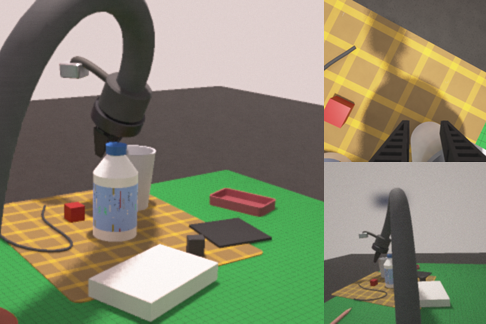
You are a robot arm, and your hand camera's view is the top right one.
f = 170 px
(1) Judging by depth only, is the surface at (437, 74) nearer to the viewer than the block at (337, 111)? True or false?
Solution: False
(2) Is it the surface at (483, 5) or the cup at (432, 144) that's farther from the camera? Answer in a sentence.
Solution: Of the surface at (483, 5) and the cup at (432, 144), the one with the larger depth is the surface at (483, 5).
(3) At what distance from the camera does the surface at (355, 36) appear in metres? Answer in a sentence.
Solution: The picture puts the surface at (355, 36) at a depth of 0.207 metres.
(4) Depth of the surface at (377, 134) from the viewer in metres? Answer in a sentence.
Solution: Along the camera's viewing axis, the surface at (377, 134) is 0.214 metres out.
